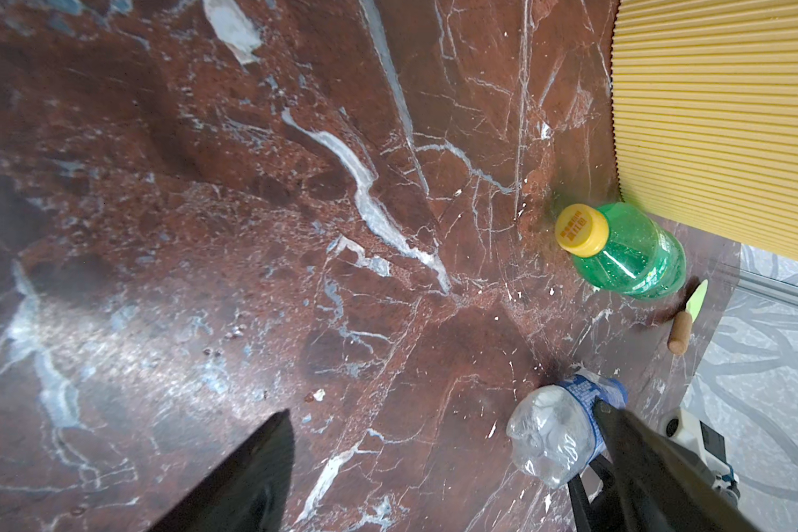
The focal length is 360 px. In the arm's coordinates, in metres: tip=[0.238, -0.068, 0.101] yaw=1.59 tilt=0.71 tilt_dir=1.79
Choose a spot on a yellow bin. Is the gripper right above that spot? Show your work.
Yellow bin: pixel (791, 55)
Where the gripper would land: (309, 291)
Gap right in the image: about 0.222 m
Gap up in the image: about 0.095 m
Image right, in the arm's axes = (cos(yaw), sin(yaw)) = (cos(1.59), sin(1.59)) = (-0.019, 1.000)
Image up, in the arm's axes = (-sin(yaw), cos(yaw)) = (-1.000, -0.019)
Move = gap right * image right + gap up * image up = 0.222 * (-0.019, 1.000) + 0.095 * (-1.000, -0.019) = (-0.099, 0.220) m
New position = tip + move = (0.238, -0.068) + (-0.099, 0.220) = (0.139, 0.152) m
Distance to move = sqrt((-0.099)^2 + 0.220^2) = 0.241 m
Lined up (within 0.02 m)? 0.241 >= 0.02, so no
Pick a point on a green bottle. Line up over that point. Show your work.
Green bottle: pixel (626, 254)
Where the gripper would land: (309, 291)
Gap right in the image: about 0.190 m
Gap up in the image: about -0.019 m (measured parallel to the ground, though from here the point appears above the landing spot)
Image right, in the arm's axes = (cos(yaw), sin(yaw)) = (cos(1.59), sin(1.59)) = (-0.019, 1.000)
Image up, in the arm's axes = (-sin(yaw), cos(yaw)) = (-1.000, -0.019)
Move = gap right * image right + gap up * image up = 0.190 * (-0.019, 1.000) + (-0.019) * (-1.000, -0.019) = (0.015, 0.190) m
New position = tip + move = (0.238, -0.068) + (0.015, 0.190) = (0.253, 0.122) m
Distance to move = sqrt(0.015^2 + 0.190^2) = 0.191 m
Already lined up (within 0.02 m)? 0.191 >= 0.02, so no
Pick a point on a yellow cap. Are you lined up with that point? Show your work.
Yellow cap: pixel (583, 230)
Where the gripper would land: (309, 291)
Gap right in the image: about 0.156 m
Gap up in the image: about 0.002 m
Image right, in the arm's axes = (cos(yaw), sin(yaw)) = (cos(1.59), sin(1.59)) = (-0.019, 1.000)
Image up, in the arm's axes = (-sin(yaw), cos(yaw)) = (-1.000, -0.019)
Move = gap right * image right + gap up * image up = 0.156 * (-0.019, 1.000) + 0.002 * (-1.000, -0.019) = (-0.005, 0.156) m
New position = tip + move = (0.238, -0.068) + (-0.005, 0.156) = (0.233, 0.088) m
Distance to move = sqrt((-0.005)^2 + 0.156^2) = 0.156 m
Lined up (within 0.02 m)? 0.156 >= 0.02, so no
